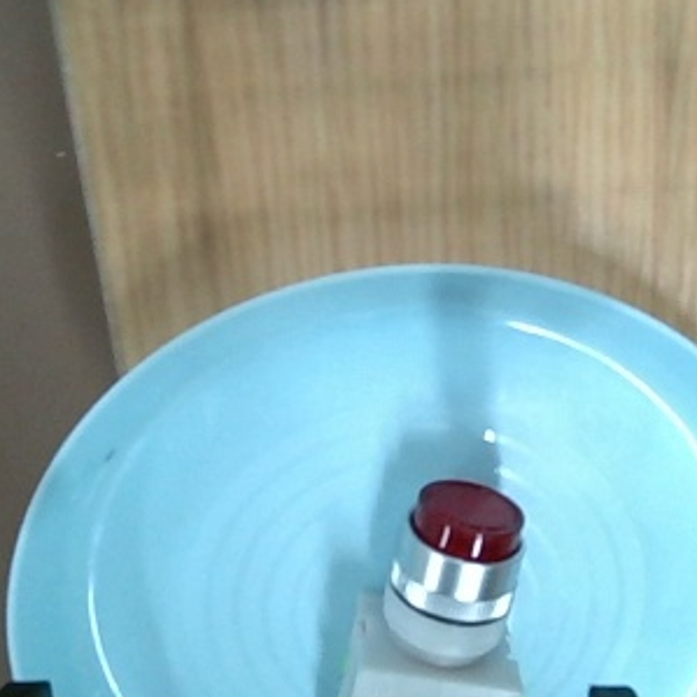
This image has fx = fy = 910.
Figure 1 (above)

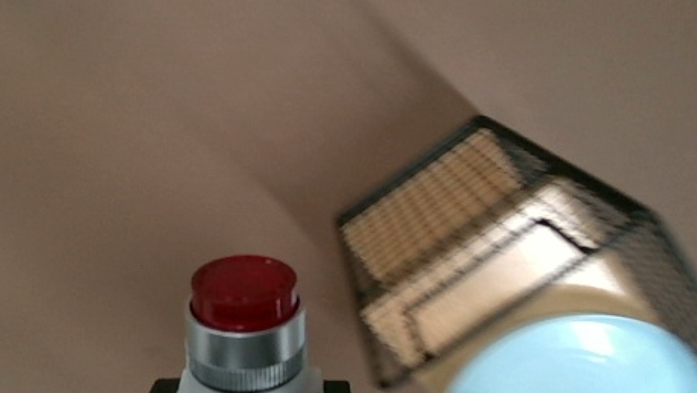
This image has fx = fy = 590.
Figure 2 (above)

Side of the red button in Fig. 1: right.
